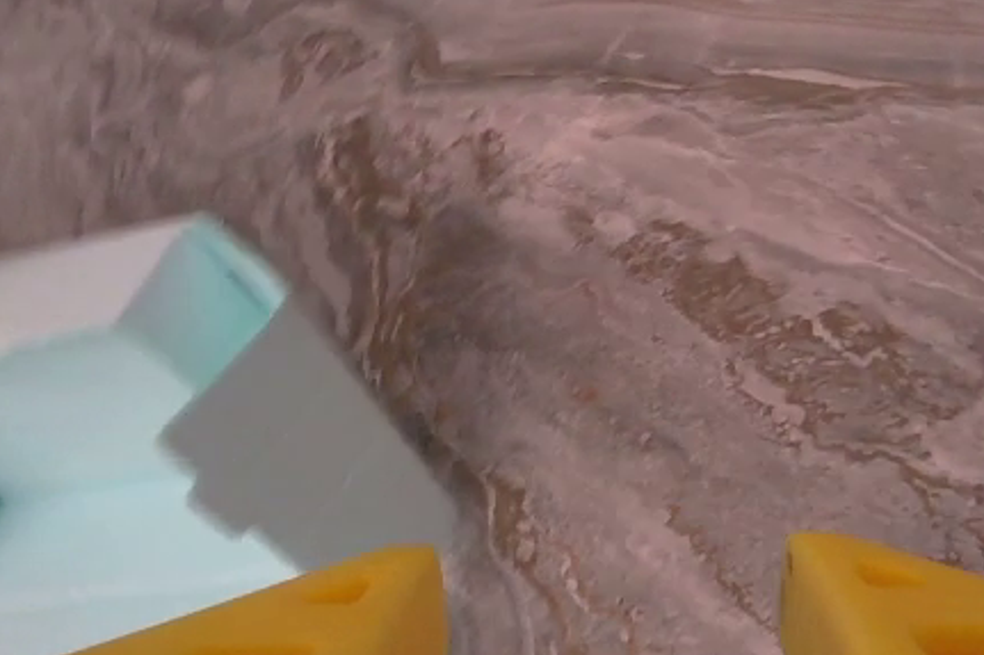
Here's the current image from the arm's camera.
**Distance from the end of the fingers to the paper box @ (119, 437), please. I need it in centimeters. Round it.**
approximately 22 cm

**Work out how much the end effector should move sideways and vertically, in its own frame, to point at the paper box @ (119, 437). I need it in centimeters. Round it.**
left 14 cm, down 9 cm

